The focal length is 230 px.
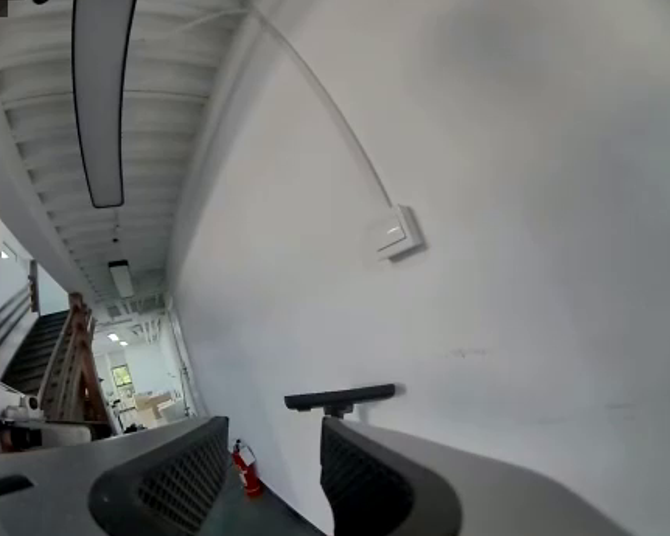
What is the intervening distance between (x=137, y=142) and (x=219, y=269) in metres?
1.025

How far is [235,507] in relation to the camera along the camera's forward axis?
1.131m

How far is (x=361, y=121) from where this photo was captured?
53.1cm

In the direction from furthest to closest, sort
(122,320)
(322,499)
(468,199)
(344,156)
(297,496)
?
(122,320) > (297,496) > (322,499) > (344,156) > (468,199)

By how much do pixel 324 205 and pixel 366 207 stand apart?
0.450 feet

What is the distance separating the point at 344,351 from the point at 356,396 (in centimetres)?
16.7

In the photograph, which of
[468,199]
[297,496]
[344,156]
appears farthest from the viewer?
[297,496]

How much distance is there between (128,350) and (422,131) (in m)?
6.428

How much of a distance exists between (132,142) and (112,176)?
39.4 centimetres

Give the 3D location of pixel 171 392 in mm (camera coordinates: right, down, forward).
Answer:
(-3691, 2838, 4044)

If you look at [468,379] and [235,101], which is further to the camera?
[235,101]

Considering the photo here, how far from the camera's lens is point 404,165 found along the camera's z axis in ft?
1.572

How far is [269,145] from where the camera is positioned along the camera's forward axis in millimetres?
783

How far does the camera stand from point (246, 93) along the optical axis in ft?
2.763

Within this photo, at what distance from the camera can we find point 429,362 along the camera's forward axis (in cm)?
47.7

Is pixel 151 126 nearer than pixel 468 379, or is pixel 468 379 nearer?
pixel 468 379

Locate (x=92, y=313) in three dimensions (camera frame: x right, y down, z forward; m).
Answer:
(-4.248, 0.647, 2.720)

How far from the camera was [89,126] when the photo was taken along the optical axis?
61.1cm

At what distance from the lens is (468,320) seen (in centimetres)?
42.2

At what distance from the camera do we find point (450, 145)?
41.4 centimetres

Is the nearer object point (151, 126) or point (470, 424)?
point (470, 424)

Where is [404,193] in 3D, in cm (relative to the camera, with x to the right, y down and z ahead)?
(14.4, -15.2, 48.9)

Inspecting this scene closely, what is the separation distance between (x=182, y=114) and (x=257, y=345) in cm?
144.2
